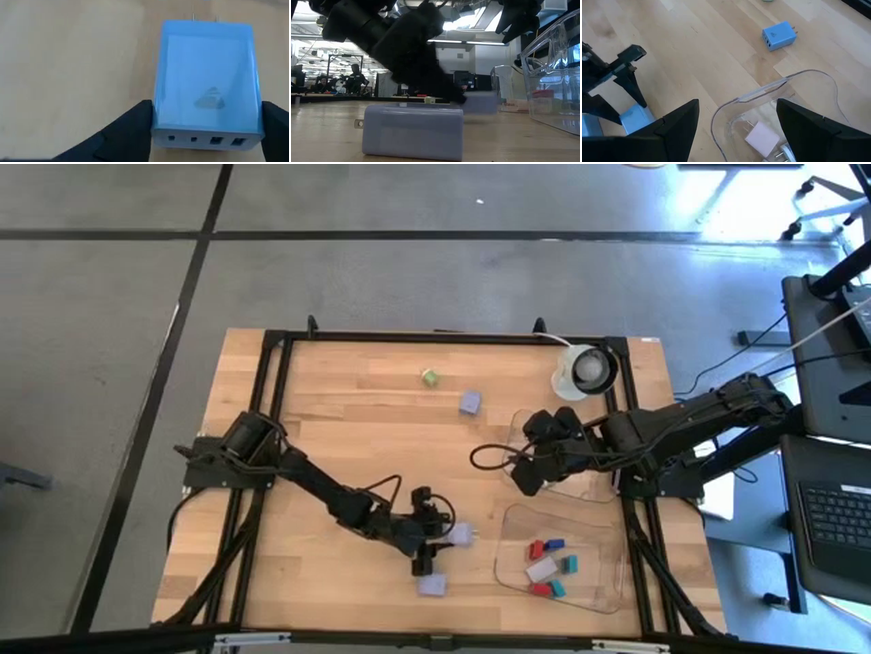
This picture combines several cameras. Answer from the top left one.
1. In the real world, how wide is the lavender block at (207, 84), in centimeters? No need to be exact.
4 cm
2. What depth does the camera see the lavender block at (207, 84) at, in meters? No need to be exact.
0.11 m
